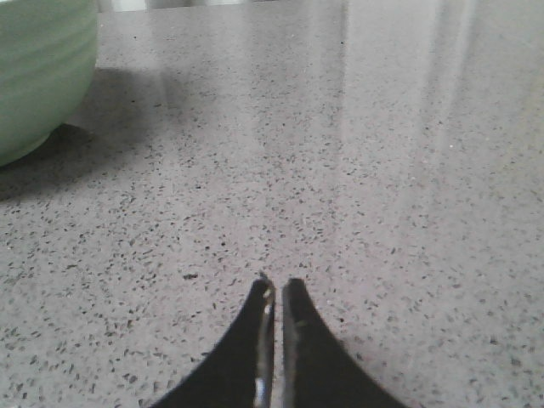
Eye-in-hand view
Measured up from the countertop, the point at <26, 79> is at 6 cm.
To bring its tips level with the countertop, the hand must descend 4 cm.
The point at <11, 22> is 9 cm above the countertop.
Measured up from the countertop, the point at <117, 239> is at 0 cm.
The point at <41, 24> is 8 cm above the countertop.
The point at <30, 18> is 9 cm above the countertop.
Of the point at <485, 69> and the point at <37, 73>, the point at <37, 73> is higher.
